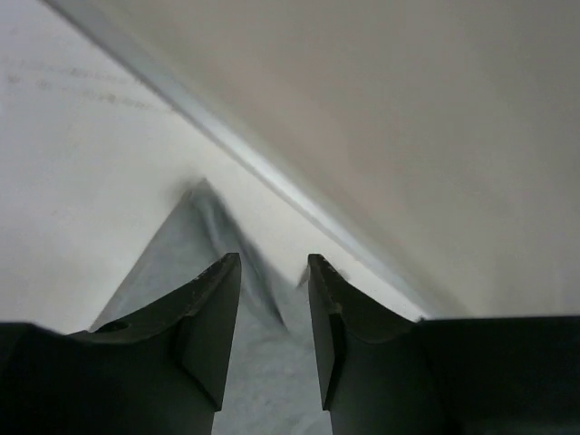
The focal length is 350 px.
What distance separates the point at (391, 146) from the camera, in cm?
Maybe 35.0 cm.
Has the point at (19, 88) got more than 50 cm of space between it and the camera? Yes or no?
No.
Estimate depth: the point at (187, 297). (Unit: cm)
I'd estimate 9.5 cm.
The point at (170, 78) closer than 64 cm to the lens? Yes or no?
Yes.
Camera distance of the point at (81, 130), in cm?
It's about 26.4 cm away.
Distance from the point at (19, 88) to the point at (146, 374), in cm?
~27.6 cm
